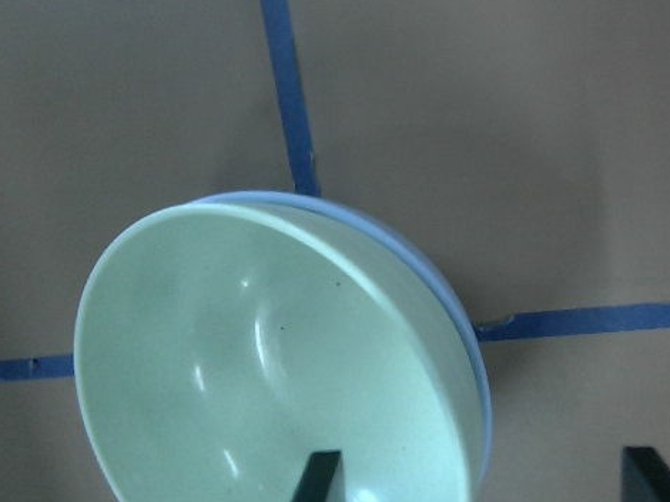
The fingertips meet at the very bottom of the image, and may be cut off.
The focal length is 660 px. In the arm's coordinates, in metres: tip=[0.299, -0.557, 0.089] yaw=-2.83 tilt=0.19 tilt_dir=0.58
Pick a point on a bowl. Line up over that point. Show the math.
Bowl: pixel (260, 330)
Spot straight below the gripper: (507, 357)
Gap right in the picture ≈ -0.092 m
Gap up in the picture ≈ 0.011 m
Picture right, in the arm's axes = (cos(yaw), sin(yaw)) = (cos(-2.83), sin(-2.83)) = (-0.952, -0.307)
Picture up, in the arm's axes = (-sin(yaw), cos(yaw)) = (0.307, -0.952)
Move = gap right × picture right + gap up × picture up = -0.092 × (-0.952, -0.307) + 0.011 × (0.307, -0.952) = (0.091, 0.018) m
Goal = tip + move = (0.299, -0.557) + (0.091, 0.018) = (0.390, -0.539) m
Length of the move = √(0.091² + 0.018²) = 0.093 m
Lined up to begin with (within 0.02 m)? 0.093 ≥ 0.02, so no
